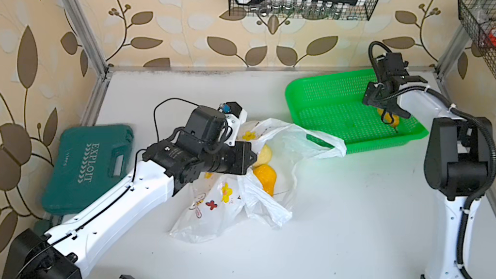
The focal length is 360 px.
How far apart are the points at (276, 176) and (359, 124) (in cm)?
32.6
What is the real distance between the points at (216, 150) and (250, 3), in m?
0.431
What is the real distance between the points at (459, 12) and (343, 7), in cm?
30.5
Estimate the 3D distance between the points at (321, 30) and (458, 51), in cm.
47.4
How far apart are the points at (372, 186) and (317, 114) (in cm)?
27.1
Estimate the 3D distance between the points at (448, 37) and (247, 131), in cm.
77.6
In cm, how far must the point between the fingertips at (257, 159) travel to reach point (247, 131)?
9.7
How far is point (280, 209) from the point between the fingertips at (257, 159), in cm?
13.2
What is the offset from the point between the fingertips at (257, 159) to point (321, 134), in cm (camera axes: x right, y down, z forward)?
15.2, -5.4, 4.2
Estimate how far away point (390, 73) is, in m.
0.872
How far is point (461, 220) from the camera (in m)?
0.618
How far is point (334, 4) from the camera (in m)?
0.884
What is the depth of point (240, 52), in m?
1.227
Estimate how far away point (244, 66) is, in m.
1.274
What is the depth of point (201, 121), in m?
0.621
